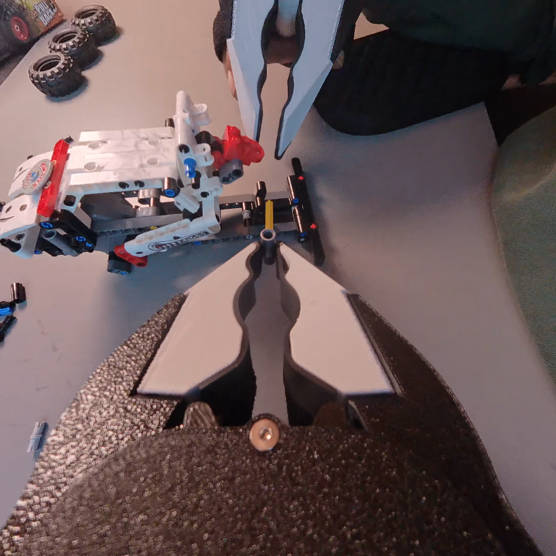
how far away is the yellow axle at (268, 212) from the camera in this shot
A rough figure will do.
16 cm

Let me check the distance from the surface at (549, 219) to the small grey connector at (268, 236). A rough figure will do.
17 cm

Is the small grey connector at (268, 236) nearer the camera than the surface at (206, 393) is? Answer yes or no.
No

Say whether the surface at (60, 542) sits closer to the lens than the surface at (245, 17) does. Answer yes or no.
Yes

Estimate depth: the surface at (365, 161). A rough figure will do.
23 cm

Say which is nearer to the lens: the surface at (549, 219) or the surface at (135, 164).
The surface at (135, 164)

